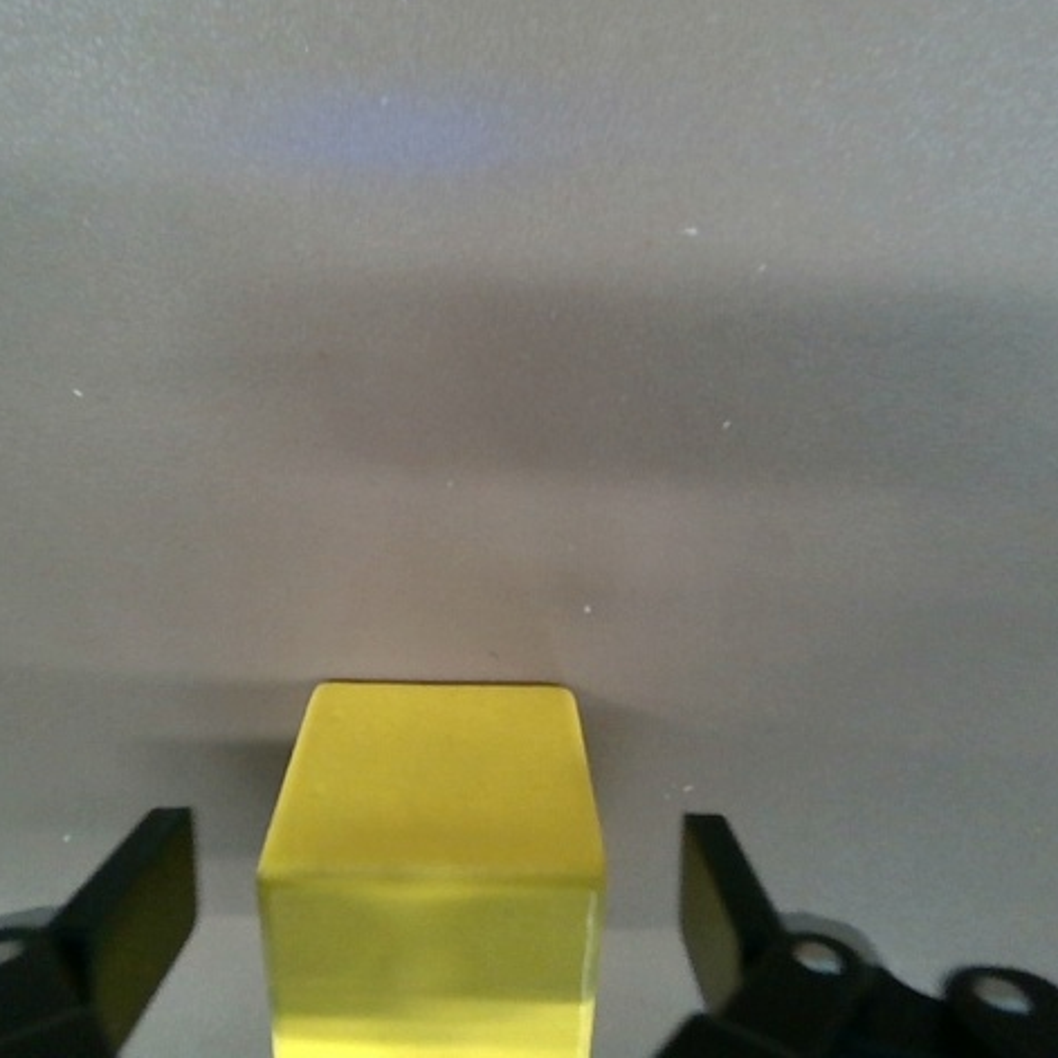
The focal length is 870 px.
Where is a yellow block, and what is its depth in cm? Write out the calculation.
Location: (434, 868)
Edge pixels: (259, 869), (605, 869)
Span in the image = 605 - 259 = 346 px
Real span ≈ 4.8 cm
Depth = focal length × real span / span in the image = 870 × 4.8 / 346 = 12.1 cm
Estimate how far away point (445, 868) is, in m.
0.122
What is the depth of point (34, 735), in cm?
16.8
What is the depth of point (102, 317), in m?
0.139
